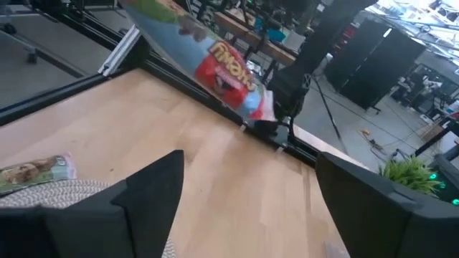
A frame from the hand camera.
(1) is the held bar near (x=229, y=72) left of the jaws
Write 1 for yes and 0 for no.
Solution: 1
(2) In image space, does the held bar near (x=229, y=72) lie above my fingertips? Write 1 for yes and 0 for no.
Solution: 1
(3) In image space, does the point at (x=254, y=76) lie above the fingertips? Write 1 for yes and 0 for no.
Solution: 1
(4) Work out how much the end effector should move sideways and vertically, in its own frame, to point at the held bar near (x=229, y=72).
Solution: 1.0 cm to the left / 4.0 cm up
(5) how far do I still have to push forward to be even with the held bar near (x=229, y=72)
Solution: ~3.5 cm
